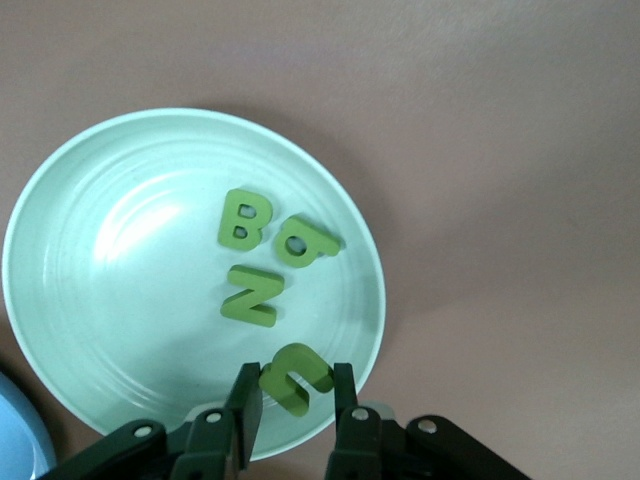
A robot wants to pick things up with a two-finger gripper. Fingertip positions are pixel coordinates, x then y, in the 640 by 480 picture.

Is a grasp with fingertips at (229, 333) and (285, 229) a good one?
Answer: No

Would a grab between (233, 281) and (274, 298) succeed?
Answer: No

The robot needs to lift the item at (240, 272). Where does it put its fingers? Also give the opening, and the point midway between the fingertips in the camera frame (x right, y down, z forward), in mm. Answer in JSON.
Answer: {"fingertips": [[194, 265], [310, 325]], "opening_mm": 73, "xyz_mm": [-38, 30, 216]}

